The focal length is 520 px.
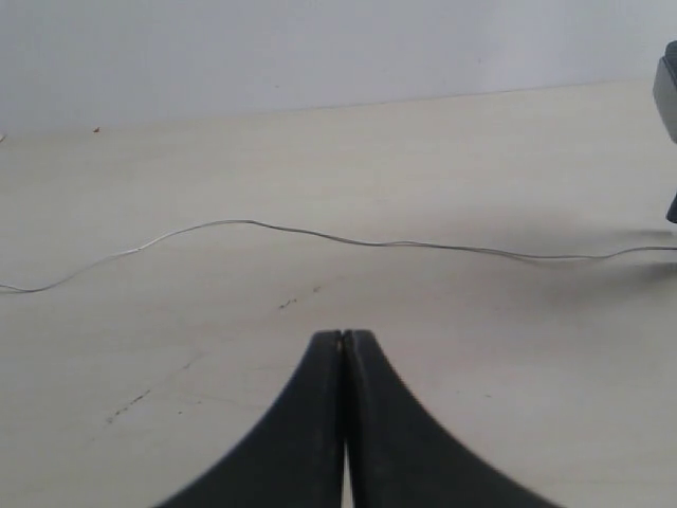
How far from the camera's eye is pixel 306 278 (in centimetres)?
40.3

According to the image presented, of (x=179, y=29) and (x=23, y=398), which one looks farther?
(x=179, y=29)

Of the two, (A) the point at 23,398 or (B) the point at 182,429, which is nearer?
(B) the point at 182,429

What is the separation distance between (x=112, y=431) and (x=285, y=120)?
430 mm

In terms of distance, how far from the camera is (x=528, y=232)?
43.0cm

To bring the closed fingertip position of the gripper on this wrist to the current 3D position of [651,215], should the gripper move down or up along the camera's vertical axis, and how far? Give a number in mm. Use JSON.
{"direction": "up", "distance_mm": 44}

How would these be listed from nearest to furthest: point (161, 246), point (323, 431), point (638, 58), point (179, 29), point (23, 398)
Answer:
1. point (323, 431)
2. point (23, 398)
3. point (161, 246)
4. point (179, 29)
5. point (638, 58)

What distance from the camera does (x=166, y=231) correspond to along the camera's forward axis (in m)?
0.467

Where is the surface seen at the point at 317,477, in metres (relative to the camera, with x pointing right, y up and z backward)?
(-0.002, -0.030, -0.064)

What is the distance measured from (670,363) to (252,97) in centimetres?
51.7

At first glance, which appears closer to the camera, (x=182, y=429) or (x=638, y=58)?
(x=182, y=429)

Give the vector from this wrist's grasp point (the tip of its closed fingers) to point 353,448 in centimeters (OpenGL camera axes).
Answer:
(0.1, -0.7, 2.7)

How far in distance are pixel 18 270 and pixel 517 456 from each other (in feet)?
1.319

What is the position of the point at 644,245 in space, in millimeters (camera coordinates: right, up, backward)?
(239, -11, -408)

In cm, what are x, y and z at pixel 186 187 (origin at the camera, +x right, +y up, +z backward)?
(-15.1, 4.3, -52.7)

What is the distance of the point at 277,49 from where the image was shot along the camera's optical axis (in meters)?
0.620

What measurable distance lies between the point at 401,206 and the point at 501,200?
9.0 cm

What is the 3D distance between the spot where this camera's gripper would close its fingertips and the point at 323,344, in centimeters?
1.5

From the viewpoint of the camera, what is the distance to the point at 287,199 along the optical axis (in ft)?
1.629

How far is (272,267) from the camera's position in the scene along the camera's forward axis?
1.368ft

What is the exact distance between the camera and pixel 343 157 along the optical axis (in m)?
0.560

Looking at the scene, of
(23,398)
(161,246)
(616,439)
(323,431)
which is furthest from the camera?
(161,246)

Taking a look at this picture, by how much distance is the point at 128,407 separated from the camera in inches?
12.59

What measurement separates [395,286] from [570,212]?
0.582 feet

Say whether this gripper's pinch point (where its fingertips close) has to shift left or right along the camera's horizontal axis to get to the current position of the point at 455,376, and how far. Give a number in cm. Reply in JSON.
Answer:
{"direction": "right", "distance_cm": 7.1}

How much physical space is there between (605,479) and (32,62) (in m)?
0.674

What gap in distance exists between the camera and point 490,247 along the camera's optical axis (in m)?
0.419
